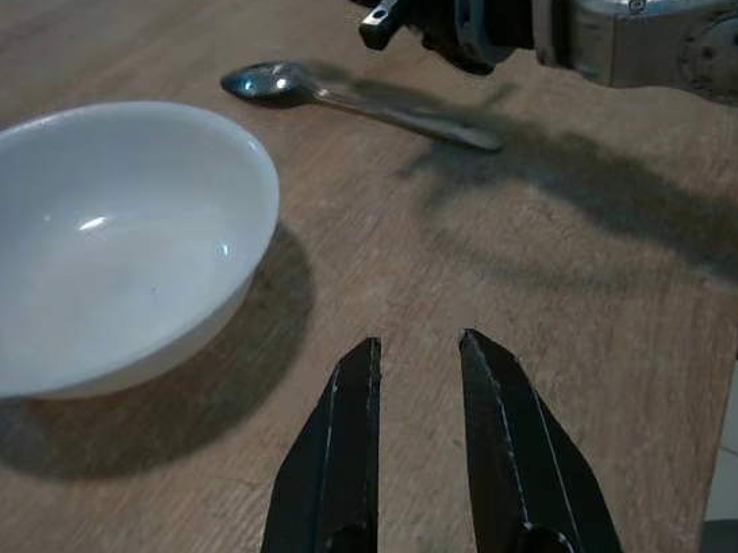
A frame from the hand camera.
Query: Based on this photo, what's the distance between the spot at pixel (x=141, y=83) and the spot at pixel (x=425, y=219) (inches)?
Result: 8.5 inches
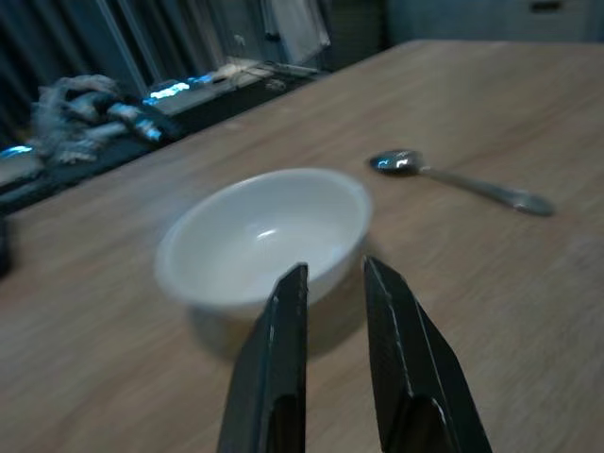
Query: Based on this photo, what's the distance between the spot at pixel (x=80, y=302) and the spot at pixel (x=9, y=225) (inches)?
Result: 11.3 inches
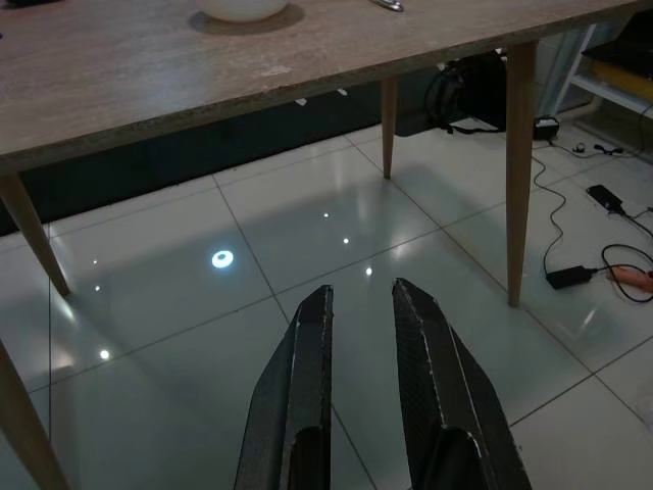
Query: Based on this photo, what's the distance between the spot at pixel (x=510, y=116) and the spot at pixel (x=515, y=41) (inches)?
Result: 11.3 inches
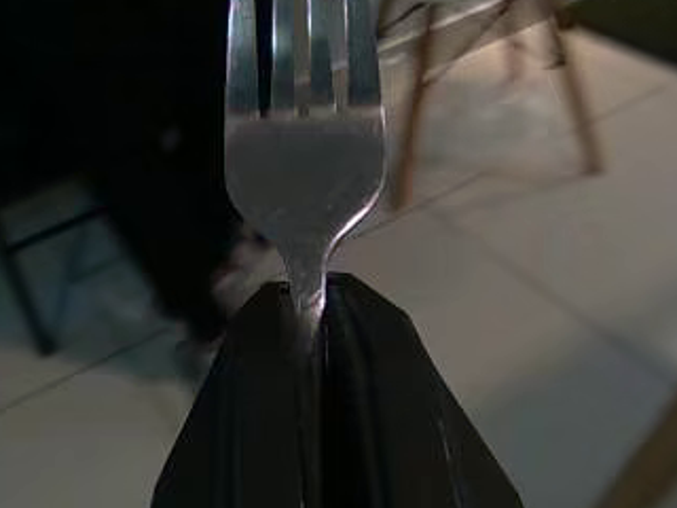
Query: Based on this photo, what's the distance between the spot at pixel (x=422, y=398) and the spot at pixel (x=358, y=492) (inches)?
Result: 0.5 inches
